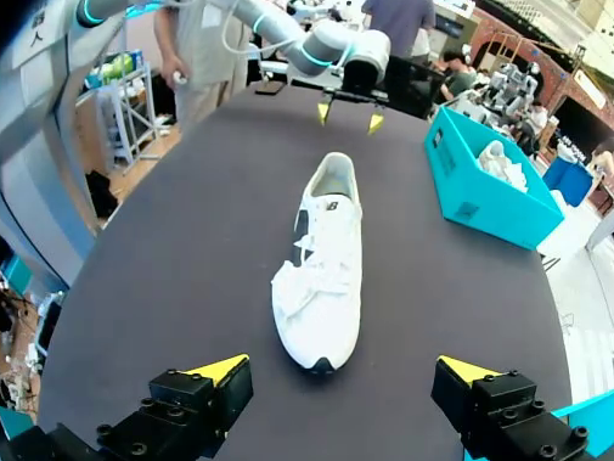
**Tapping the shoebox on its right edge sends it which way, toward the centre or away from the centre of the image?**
toward the centre

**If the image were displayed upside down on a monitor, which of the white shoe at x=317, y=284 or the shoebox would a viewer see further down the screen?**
the shoebox

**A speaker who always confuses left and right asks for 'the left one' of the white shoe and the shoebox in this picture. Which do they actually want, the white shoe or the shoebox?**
the shoebox

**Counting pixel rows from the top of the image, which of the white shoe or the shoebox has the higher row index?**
the white shoe

